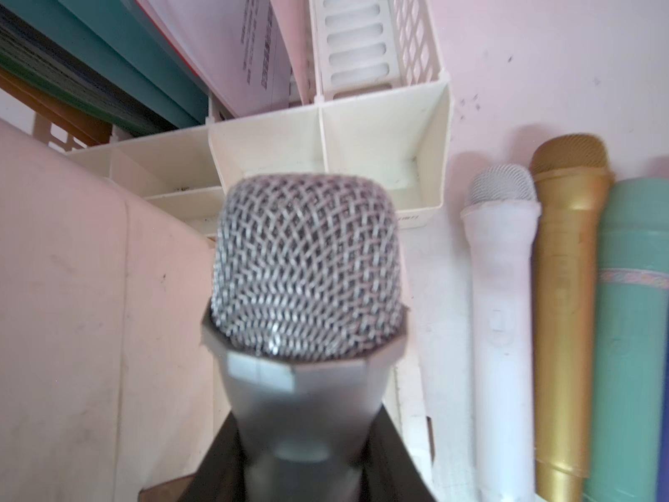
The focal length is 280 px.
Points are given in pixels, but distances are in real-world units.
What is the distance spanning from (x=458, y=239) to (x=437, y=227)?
0.060 feet

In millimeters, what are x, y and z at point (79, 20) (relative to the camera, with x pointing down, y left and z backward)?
(-115, 136, -133)

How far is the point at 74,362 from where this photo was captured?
0.262 feet

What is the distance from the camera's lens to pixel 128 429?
0.097 m

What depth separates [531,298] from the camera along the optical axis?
0.223m

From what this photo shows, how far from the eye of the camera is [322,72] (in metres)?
0.290

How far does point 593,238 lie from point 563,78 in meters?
0.153

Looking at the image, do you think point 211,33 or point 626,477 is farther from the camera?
point 626,477

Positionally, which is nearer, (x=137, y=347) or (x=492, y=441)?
(x=137, y=347)

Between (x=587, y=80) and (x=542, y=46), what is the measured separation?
0.159 ft

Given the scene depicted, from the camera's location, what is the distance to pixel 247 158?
0.738 feet

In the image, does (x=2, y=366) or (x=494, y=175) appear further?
(x=494, y=175)

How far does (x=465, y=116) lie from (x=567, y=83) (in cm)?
8.9

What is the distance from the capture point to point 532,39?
0.290 meters

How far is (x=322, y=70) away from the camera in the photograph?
29.0 cm

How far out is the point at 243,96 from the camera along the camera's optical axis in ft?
0.681

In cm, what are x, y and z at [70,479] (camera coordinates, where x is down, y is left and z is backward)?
(6.5, 8.0, -7.6)
